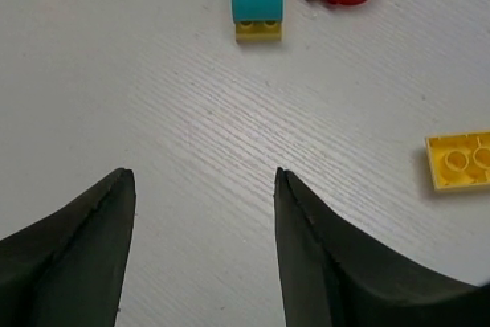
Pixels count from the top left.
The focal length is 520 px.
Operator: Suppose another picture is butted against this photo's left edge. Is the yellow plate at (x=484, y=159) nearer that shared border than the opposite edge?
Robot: No.
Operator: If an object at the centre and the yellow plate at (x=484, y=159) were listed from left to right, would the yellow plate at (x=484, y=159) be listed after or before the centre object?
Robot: After.
